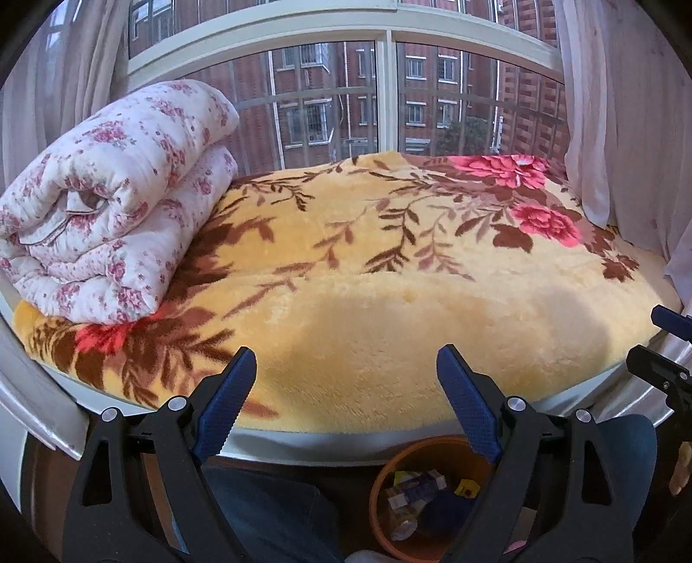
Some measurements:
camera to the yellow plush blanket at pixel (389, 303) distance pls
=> roughly 29.5 centimeters
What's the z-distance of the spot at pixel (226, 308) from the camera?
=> roughly 29.1 centimeters
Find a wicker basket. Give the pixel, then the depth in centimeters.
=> not found
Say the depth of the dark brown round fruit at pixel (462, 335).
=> no dark brown round fruit visible
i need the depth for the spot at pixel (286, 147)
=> roughly 80.0 centimeters
